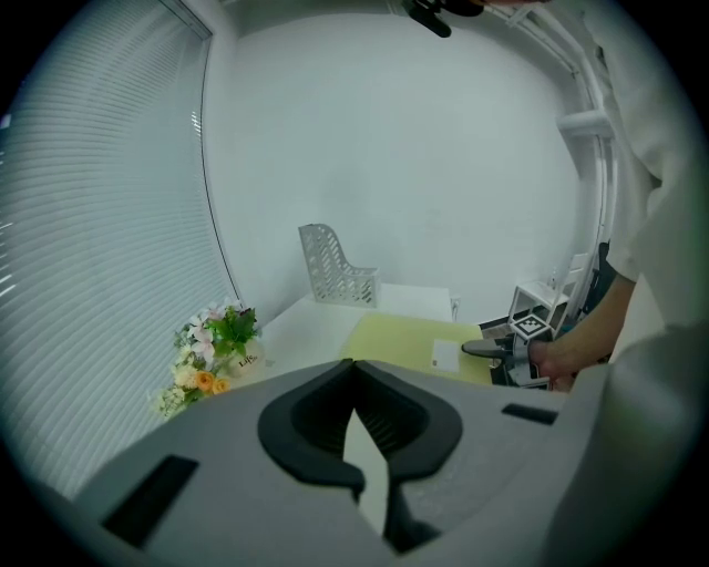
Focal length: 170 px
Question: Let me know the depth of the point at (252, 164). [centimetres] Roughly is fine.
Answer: 77 centimeters

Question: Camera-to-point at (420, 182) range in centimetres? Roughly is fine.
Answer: 85 centimeters

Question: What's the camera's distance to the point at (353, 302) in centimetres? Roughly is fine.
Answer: 63 centimeters

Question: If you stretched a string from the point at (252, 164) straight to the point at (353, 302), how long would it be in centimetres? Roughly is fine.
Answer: 98 centimeters

